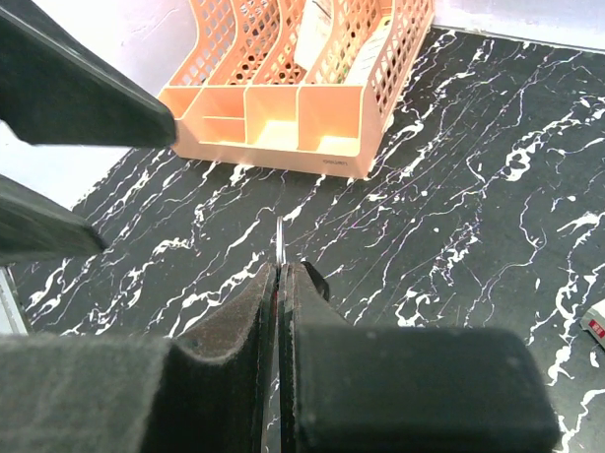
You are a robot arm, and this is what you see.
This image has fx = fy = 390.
What depth does the camera see the spot at x=274, y=398 at?
A: 51 centimetres B: 36 centimetres C: 73 centimetres D: 103 centimetres
B
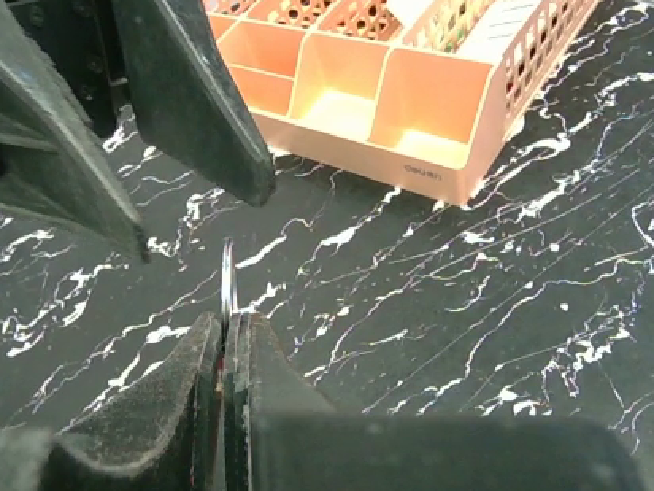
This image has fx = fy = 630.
What depth does the camera see the spot at x=162, y=185 at?
A: 21 centimetres B: 58 centimetres C: 12 centimetres D: 35 centimetres
B
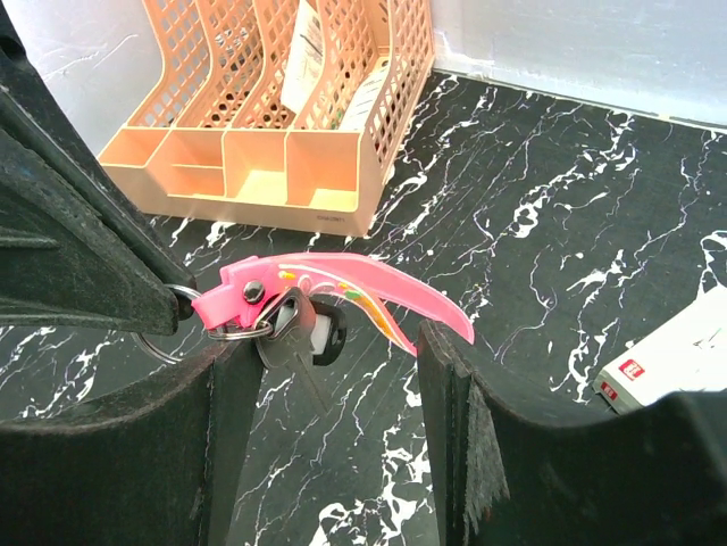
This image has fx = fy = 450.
What depth does the camera see the spot at x=11, y=407 at?
A: 95 centimetres B: 47 centimetres
B
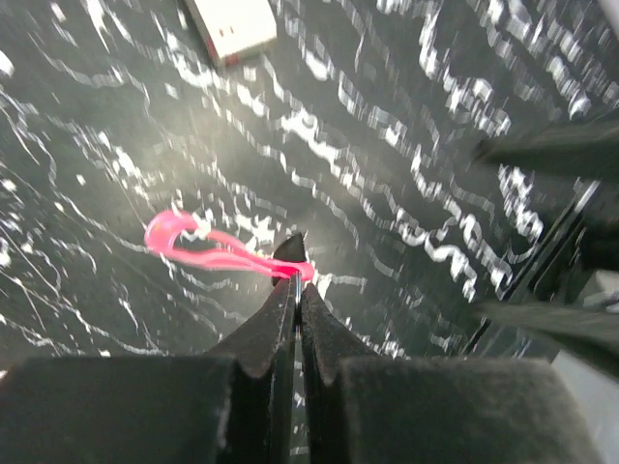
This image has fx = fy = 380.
What depth does the camera see the spot at x=247, y=32 at?
A: 286 centimetres B: 29 centimetres C: 63 centimetres D: 134 centimetres
B
